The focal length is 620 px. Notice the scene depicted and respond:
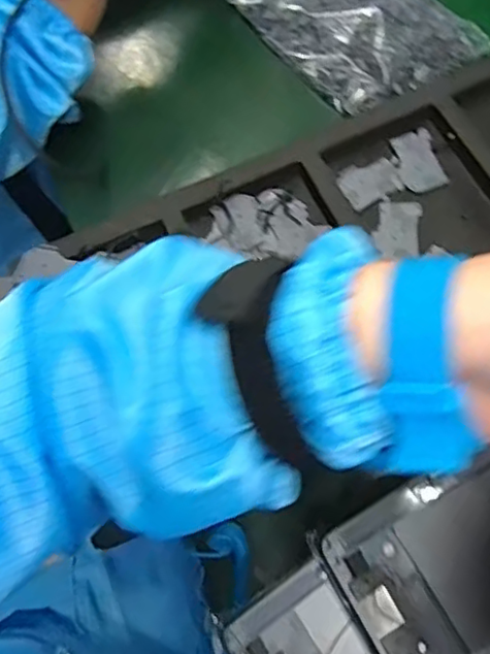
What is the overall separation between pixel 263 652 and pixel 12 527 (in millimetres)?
152

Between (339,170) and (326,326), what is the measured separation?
0.321m

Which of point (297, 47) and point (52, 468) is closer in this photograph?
point (52, 468)

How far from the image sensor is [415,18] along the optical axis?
0.522 m

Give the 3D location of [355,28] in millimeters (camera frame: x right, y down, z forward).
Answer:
(95, -257, 518)

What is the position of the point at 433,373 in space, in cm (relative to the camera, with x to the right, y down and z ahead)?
(5.3, 1.3, 17.8)

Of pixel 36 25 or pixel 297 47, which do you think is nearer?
pixel 36 25

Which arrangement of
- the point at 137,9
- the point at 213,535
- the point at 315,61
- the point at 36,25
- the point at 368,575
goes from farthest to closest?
1. the point at 137,9
2. the point at 315,61
3. the point at 36,25
4. the point at 213,535
5. the point at 368,575

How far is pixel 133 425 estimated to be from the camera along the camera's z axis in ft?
0.696

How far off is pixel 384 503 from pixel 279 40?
1.372ft

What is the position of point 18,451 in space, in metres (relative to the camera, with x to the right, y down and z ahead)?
(-0.080, 0.043, 0.225)

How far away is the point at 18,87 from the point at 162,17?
9.64 inches

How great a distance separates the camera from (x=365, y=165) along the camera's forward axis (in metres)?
0.482

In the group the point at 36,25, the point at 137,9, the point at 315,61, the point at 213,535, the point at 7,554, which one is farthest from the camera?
the point at 137,9

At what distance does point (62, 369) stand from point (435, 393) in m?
0.129

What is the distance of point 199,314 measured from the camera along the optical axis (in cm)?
21.3

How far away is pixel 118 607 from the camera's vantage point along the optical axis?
0.539 m

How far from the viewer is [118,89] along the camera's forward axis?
0.559 meters

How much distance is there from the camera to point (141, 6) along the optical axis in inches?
23.86

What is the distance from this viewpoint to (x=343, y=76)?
509 millimetres

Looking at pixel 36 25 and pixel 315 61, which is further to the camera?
pixel 315 61

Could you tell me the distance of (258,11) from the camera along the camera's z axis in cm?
55.5

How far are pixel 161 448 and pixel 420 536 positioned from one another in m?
0.163
